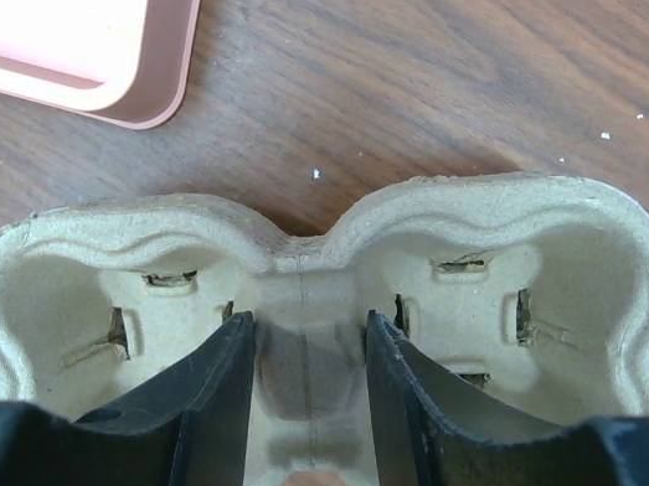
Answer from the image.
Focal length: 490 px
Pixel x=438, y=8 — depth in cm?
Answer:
19.1
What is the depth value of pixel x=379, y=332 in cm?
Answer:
12.3
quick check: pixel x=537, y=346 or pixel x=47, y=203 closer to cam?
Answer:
pixel x=537, y=346
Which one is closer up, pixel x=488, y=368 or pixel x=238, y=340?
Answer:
pixel x=238, y=340
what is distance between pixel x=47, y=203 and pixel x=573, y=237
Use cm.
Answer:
20.9
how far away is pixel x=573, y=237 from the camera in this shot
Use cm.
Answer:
14.8
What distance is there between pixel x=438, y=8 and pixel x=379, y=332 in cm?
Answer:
13.5
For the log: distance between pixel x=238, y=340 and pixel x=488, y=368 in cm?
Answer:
10.8
